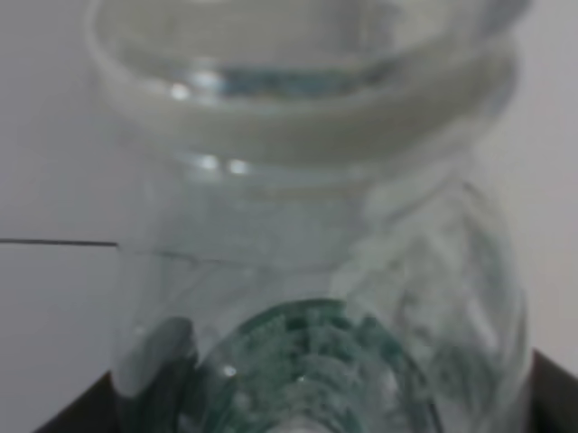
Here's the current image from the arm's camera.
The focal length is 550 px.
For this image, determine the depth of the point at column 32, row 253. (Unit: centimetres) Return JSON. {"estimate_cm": 34.5}
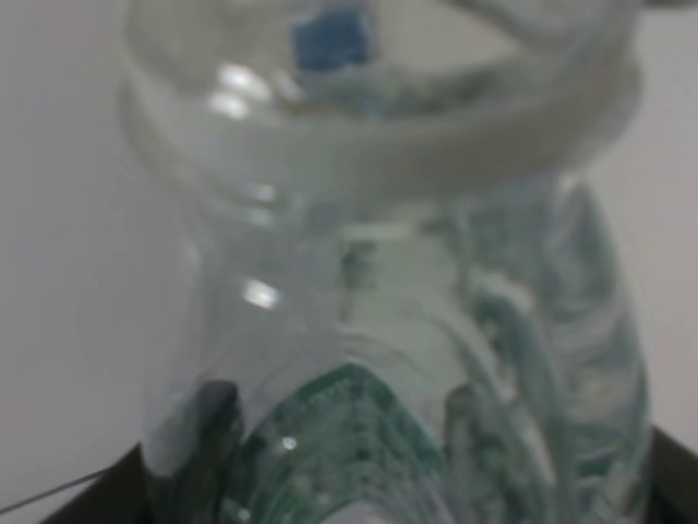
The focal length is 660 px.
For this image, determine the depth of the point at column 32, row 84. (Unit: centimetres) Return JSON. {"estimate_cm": 25.8}
